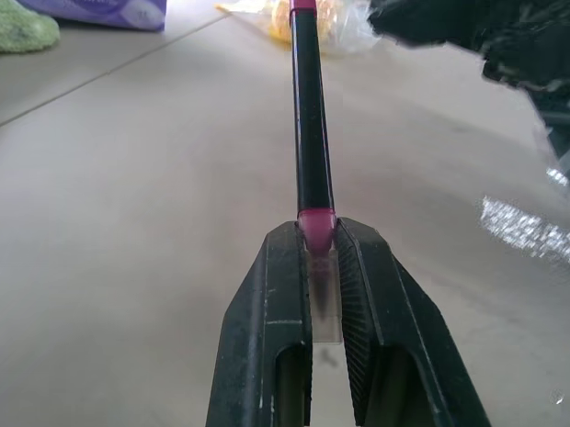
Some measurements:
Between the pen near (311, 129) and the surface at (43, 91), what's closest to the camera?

The pen near (311, 129)

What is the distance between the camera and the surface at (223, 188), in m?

0.205m

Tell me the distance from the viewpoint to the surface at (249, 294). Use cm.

6.9cm

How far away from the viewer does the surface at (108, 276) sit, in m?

0.149m

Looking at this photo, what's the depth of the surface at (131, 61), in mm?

285mm

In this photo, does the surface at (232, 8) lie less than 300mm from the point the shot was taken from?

No

